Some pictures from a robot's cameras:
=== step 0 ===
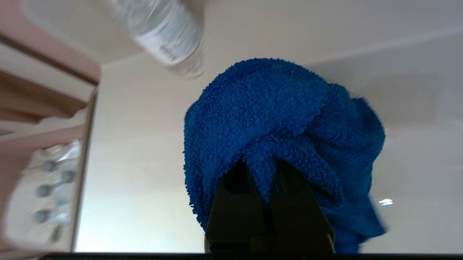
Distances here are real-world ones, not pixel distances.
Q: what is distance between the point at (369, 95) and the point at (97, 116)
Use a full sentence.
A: The segment joining the point at (369, 95) and the point at (97, 116) has a length of 0.391 m.
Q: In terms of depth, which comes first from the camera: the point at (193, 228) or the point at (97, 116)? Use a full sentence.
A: From the camera's viewpoint, the closer of the point at (193, 228) and the point at (97, 116) is the point at (193, 228).
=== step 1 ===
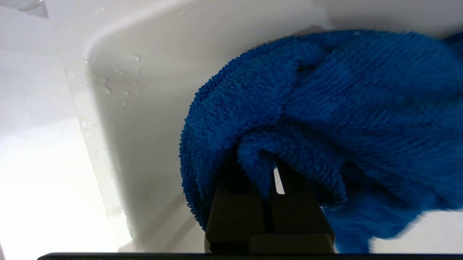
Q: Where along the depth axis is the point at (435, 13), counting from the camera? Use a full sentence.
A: By my estimate, the point at (435, 13) is 0.129 m from the camera.
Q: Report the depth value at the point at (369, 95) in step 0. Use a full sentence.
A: The distance from the camera to the point at (369, 95) in step 0 is 0.241 m.
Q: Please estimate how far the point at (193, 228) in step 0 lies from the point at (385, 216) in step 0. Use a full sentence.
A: The distance separating the point at (193, 228) in step 0 and the point at (385, 216) in step 0 is roughly 0.210 m.
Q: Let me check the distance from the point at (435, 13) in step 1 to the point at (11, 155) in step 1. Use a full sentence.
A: The estimated distance from the point at (11, 155) in step 1 to the point at (435, 13) in step 1 is 0.379 m.
